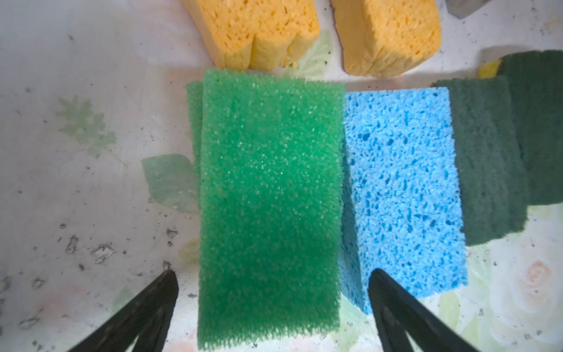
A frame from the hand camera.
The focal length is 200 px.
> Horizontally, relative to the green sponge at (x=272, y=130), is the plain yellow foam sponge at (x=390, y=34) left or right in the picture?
Right.
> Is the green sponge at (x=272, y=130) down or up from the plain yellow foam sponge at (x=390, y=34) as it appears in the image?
Down.
